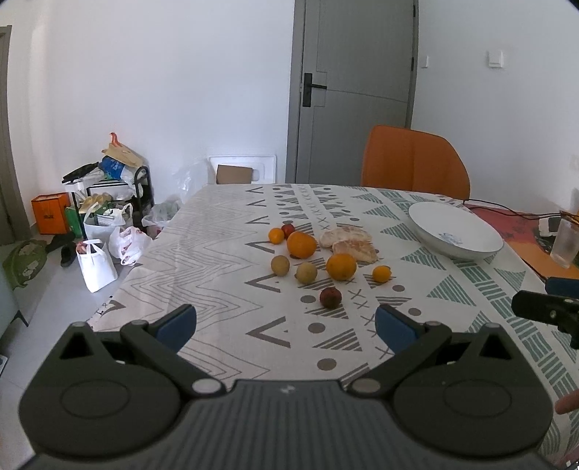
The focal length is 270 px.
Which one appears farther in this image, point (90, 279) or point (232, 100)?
point (232, 100)

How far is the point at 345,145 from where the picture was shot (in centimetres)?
180.3

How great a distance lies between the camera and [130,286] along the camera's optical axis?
311mm

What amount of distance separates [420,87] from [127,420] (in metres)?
2.078

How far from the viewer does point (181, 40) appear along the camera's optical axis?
54.25 inches

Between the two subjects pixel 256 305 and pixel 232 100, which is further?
pixel 232 100

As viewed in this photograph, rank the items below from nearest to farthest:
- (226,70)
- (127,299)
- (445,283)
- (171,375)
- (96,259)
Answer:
1. (171,375)
2. (127,299)
3. (445,283)
4. (96,259)
5. (226,70)

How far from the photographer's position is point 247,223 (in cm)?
48.1

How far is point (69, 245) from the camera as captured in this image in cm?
158.8

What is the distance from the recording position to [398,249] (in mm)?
426

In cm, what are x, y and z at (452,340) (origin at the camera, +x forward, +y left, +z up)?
(7.9, -5.8, -3.7)

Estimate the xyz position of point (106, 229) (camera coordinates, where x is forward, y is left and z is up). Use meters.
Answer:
(1.427, 1.144, 0.043)

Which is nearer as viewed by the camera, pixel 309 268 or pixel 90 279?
pixel 309 268

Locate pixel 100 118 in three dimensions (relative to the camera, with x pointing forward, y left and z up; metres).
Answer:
(1.540, 1.402, 0.887)

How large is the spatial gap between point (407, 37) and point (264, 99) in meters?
1.153

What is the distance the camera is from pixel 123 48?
1.328 metres

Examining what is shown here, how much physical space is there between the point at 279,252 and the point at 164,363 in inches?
13.39

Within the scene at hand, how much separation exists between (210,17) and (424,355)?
2.019 metres

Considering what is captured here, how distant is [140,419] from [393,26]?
2.168 meters

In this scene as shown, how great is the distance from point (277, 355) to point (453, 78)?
1680mm

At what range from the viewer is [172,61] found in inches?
56.85

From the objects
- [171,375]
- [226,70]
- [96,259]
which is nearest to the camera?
[171,375]

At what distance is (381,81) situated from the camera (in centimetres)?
160.1
